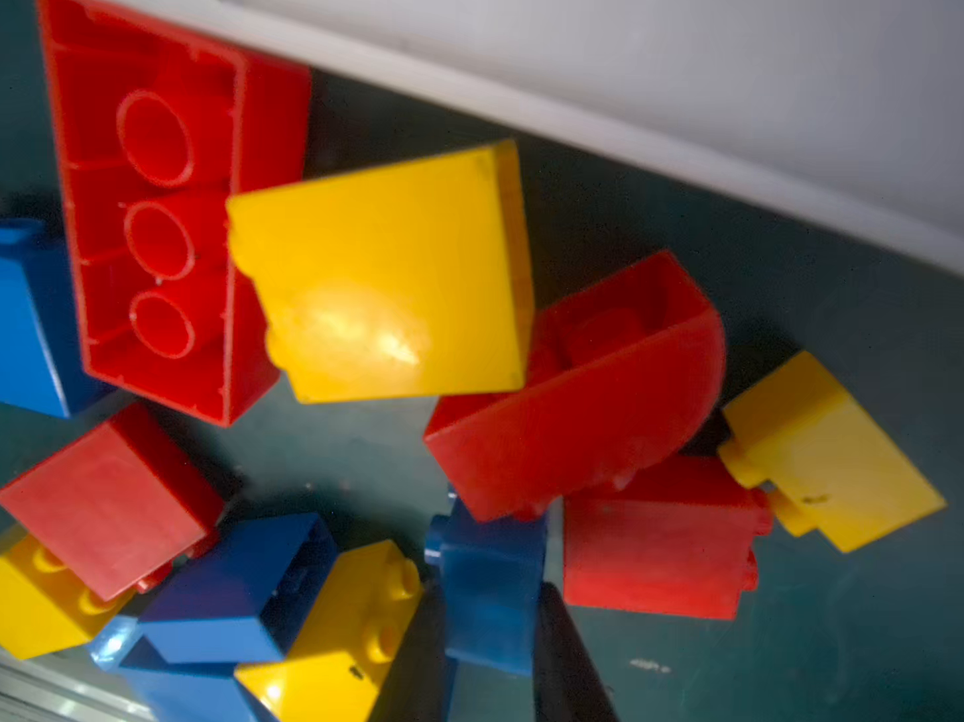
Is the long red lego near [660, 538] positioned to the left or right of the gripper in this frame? right
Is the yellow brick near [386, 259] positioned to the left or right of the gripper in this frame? left
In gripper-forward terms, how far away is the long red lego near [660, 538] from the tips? ~0.006 m
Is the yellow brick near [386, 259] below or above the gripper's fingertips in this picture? above
